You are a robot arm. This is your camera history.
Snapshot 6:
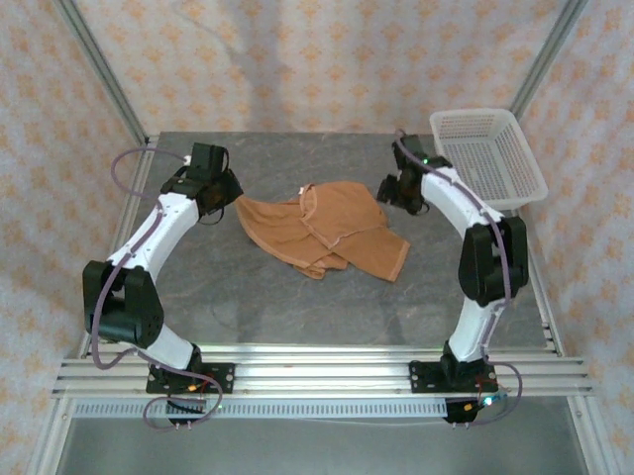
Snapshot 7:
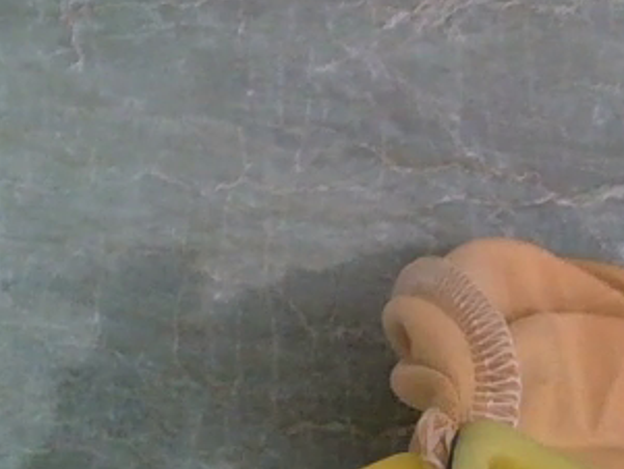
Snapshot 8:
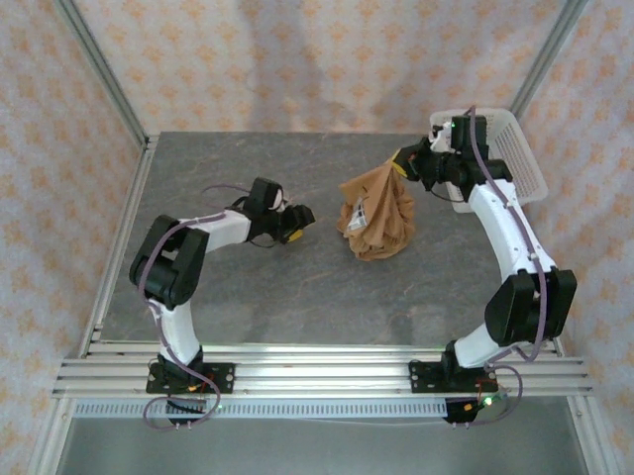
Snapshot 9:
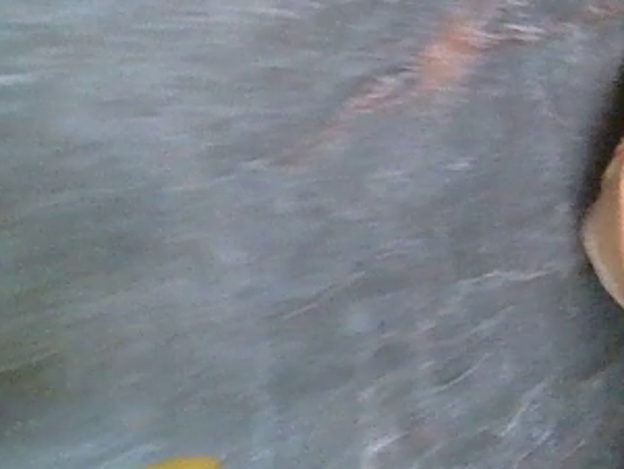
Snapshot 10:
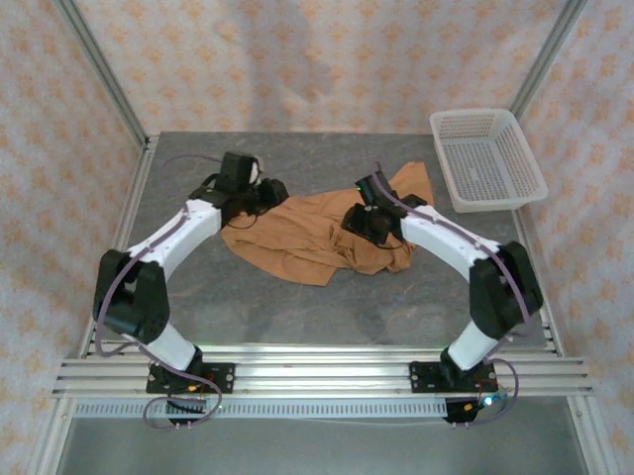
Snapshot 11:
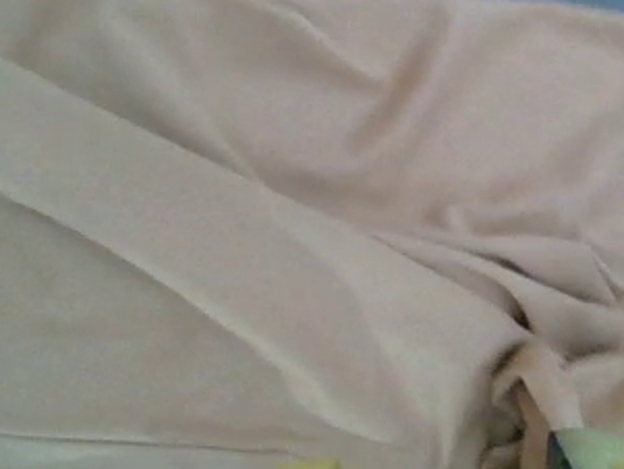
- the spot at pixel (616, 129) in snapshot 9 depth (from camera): 17.5 cm
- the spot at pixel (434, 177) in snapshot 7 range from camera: 26.5 cm
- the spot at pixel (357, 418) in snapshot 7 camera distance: 25.6 cm
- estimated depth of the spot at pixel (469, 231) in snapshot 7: 26.6 cm
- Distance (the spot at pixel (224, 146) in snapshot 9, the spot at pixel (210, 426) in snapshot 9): 4.2 cm
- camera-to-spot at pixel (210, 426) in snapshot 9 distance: 12.6 cm
